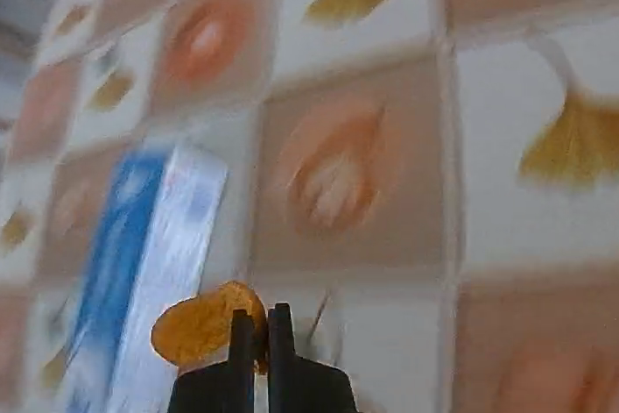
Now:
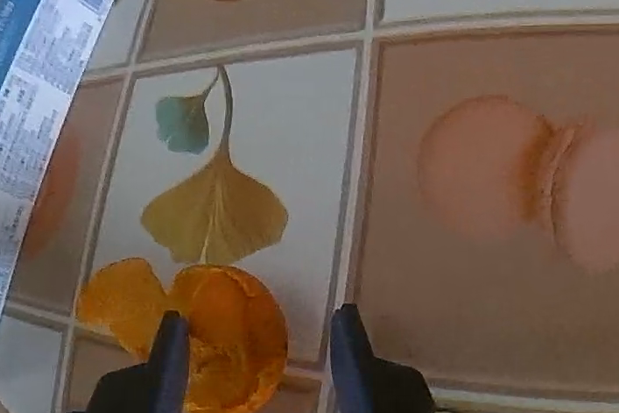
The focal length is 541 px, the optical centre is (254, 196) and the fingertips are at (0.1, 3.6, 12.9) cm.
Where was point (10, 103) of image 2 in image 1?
[138, 329]
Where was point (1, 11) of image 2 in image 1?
[110, 232]
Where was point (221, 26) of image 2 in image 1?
[319, 259]
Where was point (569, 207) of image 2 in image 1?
out of view
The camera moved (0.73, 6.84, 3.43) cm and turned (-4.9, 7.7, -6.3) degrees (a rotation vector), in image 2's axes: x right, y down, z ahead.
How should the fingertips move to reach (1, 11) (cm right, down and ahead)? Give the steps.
In image 1: (110, 232)
Lens distortion: too large to triangulate
Estimated depth ≈ 21.2 cm
Right of the camera ≈ -11.3 cm
Down from the camera ≈ -8.2 cm
From the fingertips = (right, down, depth) − fingertips = (-11.3, -8.2, 21.2) − (0.1, 3.6, 12.9) = (-11.4, -11.8, 8.3) cm
Would the fingertips close on that exact spot? no
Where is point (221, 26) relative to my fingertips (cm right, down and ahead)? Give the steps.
In image 1: (319, 259)
Lens distortion: small
Without the rotation = (319, 259) rotated by (4.9, -7.7, 6.3) degrees = (241, 215)
Disparity in y = 215 − 26 = 189 px
Pixels from centre = 215 − 196 = 19 px
Depth = (focal length × move down − pixels from centre × move ahead) / disparity = (541 × 6.84 − 19 × 3.43) / 189 = (3700.44 − 65.17) / 189 = 3635.27 / 189 = 19.2 cm
Right of the camera ≈ -1.2 cm
Down from the camera ≈ -6.2 cm
From the fingertips = (right, down, depth) − fingertips = (-1.2, -6.2, 19.2) − (0.1, 3.6, 12.9) = (-1.3, -9.8, 6.3) cm
Would the fingertips close on that exact spot? no
